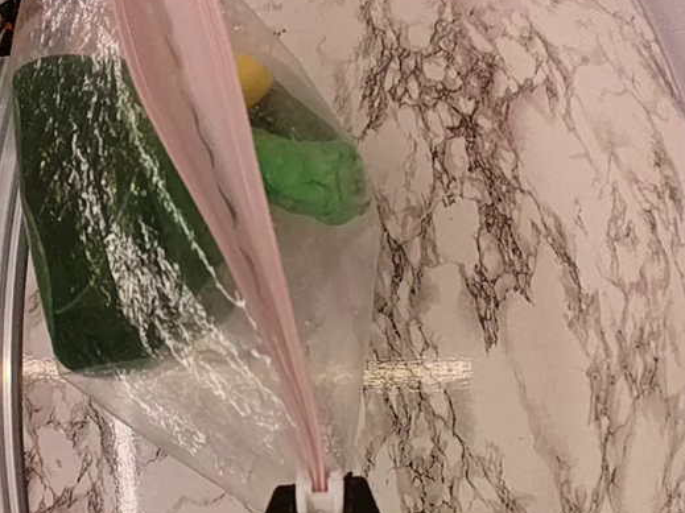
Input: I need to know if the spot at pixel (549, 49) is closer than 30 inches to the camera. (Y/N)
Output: Y.
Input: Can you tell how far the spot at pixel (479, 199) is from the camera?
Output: 373 millimeters or so.
